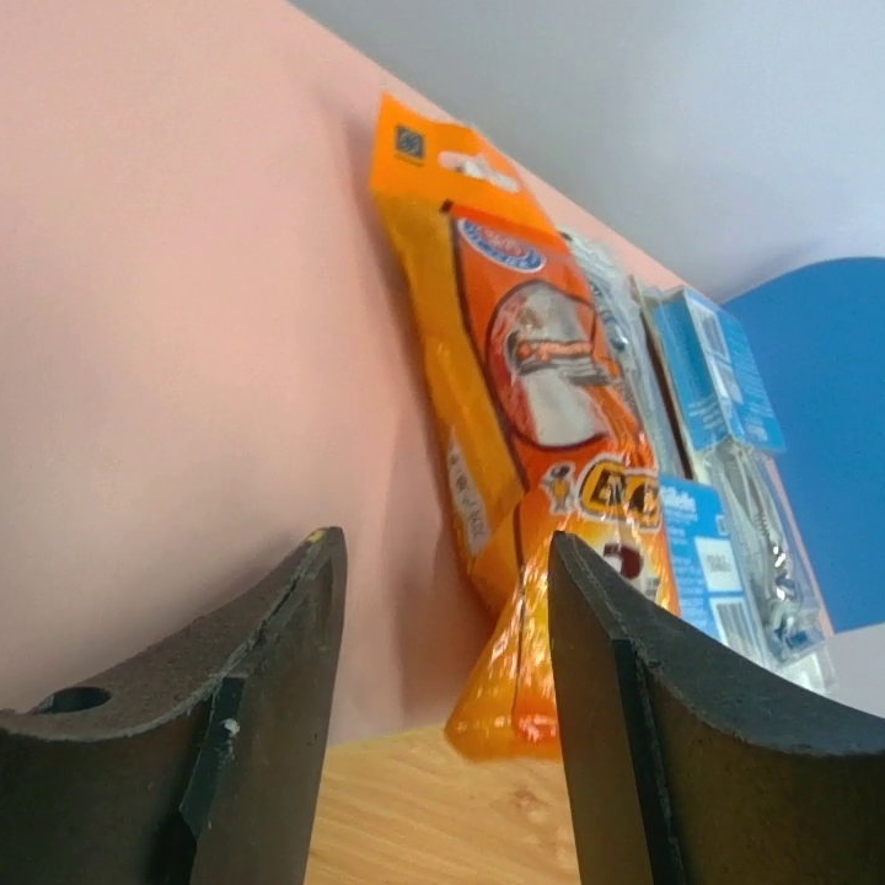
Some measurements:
### Which side of the blister packs at <741, 498> is its far side from the gripper, right or left, as the camera sees it? Return JSON.
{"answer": "right"}

### Someone directly behind the camera, looking where it looks, wants to face the pink board at <22, 277>. Should they turn left or right? Return JSON.
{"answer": "left"}

### Which sideways direction, left or right, would not bring the gripper nearer to the blister packs at <741, 498> as the camera sees it? Return JSON.
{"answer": "left"}

### To push the pink board at <22, 277> off the farther of the photo's left and right edges, which side of it do I poke, right or left? Return JSON.
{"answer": "left"}

